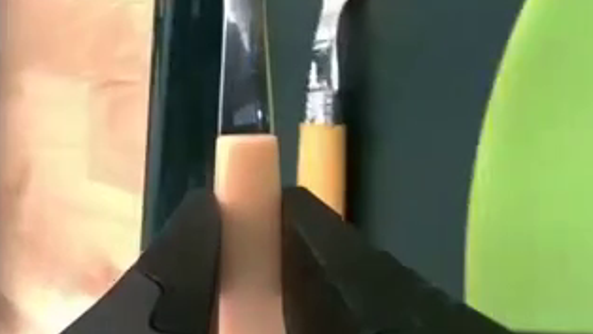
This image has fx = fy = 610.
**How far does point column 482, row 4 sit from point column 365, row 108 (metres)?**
0.037 metres

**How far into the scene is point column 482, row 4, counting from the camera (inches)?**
5.3 inches

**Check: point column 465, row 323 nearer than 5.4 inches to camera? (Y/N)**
Y

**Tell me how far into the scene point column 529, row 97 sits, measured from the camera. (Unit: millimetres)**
105 millimetres

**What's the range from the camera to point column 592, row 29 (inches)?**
3.9 inches

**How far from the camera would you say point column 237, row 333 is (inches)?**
3.7 inches

